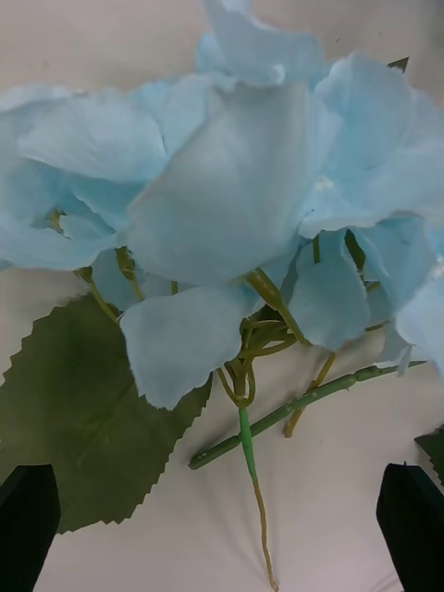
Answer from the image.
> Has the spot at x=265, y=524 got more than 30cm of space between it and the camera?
No
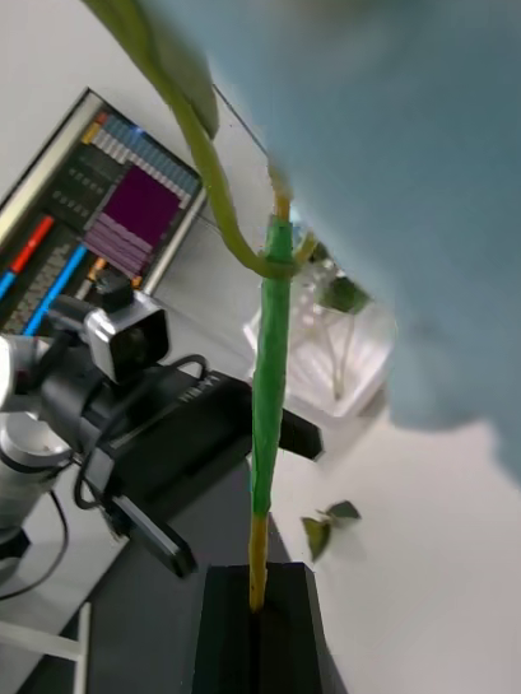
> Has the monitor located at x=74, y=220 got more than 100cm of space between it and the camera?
Yes
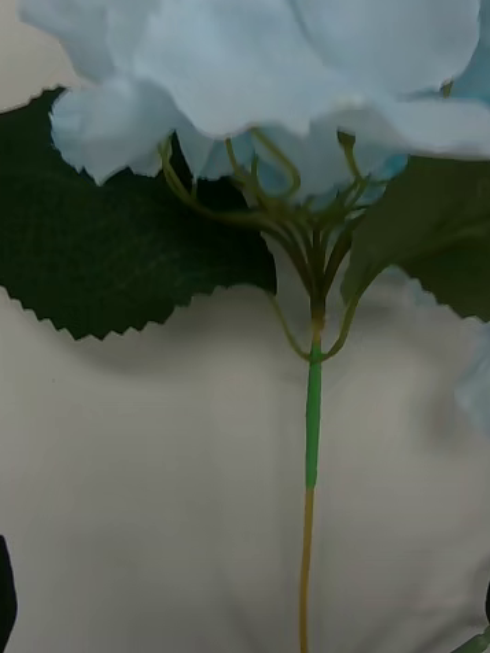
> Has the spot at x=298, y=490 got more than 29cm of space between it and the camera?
No
